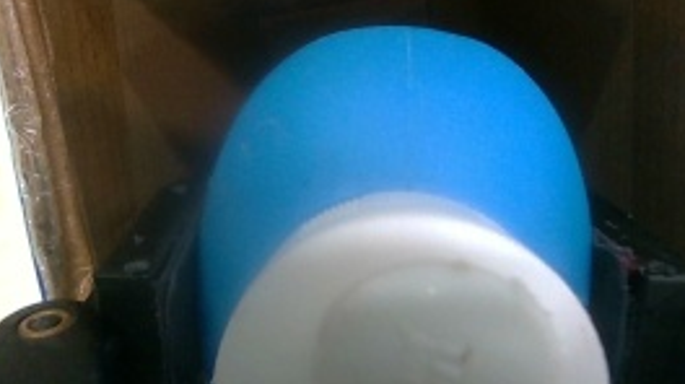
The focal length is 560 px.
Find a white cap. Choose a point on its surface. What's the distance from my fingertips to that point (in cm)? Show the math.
Where the fingertips would meet: pixel (368, 209), depth ≈ 11.2 cm
White cap: pixel (411, 374), depth ≈ 5.7 cm
Ahead = object depth - fingertip depth = 5.7 - 11.2 = -5.5 cm
Right of the fingertips ≈ -0.1 cm
Down from the fingertips ≈ 1.4 cm
Straight-line distance = √(ahead² + right² + down²) = √((-5.5)² + (-0.1)² + 1.4²) = 5.7 cm
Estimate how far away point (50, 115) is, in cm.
7.8
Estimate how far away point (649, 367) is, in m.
0.07
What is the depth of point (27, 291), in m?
0.28
